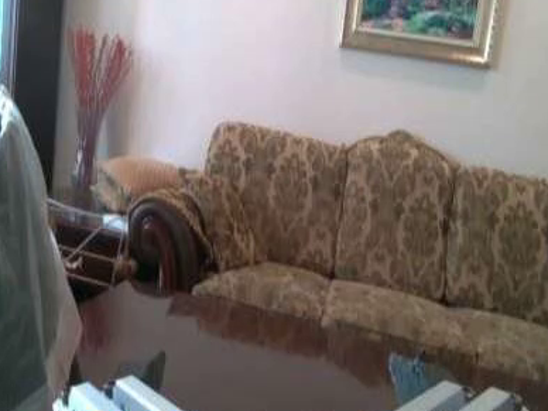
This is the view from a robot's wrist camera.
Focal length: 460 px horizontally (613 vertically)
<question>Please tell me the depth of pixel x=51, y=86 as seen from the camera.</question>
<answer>291.0 cm.</answer>
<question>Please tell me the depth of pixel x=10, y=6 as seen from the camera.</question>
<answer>256.0 cm.</answer>
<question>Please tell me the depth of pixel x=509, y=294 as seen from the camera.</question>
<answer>221.6 cm.</answer>
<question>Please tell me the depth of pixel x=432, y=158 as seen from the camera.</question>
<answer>240.2 cm.</answer>
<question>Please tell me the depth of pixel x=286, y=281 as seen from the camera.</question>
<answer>200.8 cm.</answer>
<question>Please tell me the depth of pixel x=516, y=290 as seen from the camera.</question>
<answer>221.4 cm.</answer>
